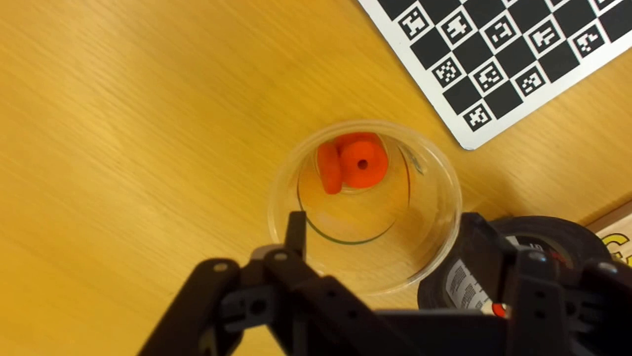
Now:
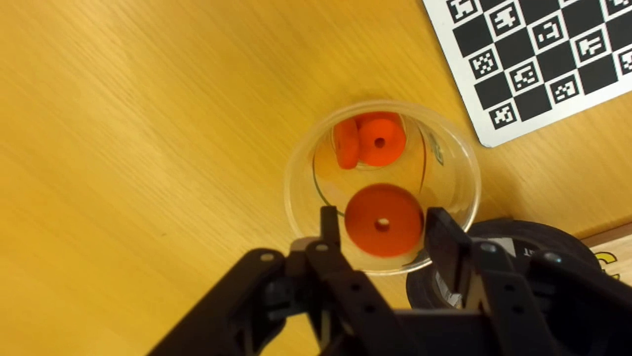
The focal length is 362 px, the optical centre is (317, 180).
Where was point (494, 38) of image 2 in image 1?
[451, 47]
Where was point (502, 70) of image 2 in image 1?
[466, 74]
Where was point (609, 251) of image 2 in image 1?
[618, 232]
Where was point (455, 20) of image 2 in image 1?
[410, 37]
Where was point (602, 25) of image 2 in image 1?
[550, 16]
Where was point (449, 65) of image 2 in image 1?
[414, 79]
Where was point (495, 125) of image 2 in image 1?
[473, 128]
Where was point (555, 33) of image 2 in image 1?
[507, 32]
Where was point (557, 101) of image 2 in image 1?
[526, 93]
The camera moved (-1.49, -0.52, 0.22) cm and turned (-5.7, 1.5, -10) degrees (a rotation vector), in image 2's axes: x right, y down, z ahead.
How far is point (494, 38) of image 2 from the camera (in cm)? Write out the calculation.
Same point in image 1: (451, 47)
Lens distortion: small
With the camera's turn undone = (451, 47) rotated by (5.7, -1.5, 10) degrees = (470, 32)
Parallax in x = 470 - 494 = -24 px
Pixels from centre = 470 - 317 = 153 px
Depth = (focal length * move right - pixels from centre * move ahead) / parallax = (362 * (-1.49) - 153 * 0.22) / (-24) = (-539.38 - 33.66) / (-24) = -573.04 / (-24) = 23.9 cm
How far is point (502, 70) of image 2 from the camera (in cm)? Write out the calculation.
Same point in image 1: (466, 74)
Lens distortion: small
With the camera's turn undone = (466, 74) rotated by (5.7, -1.5, 10) degrees = (479, 63)
Parallax in x = 479 - 502 = -23 px
Pixels from centre = 479 - 317 = 162 px
Depth = (focal length * move right - pixels from centre * move ahead) / parallax = (362 * (-1.49) - 162 * 0.22) / (-23) = (-539.38 - 35.64) / (-23) = -575.02 / (-23) = 25.0 cm
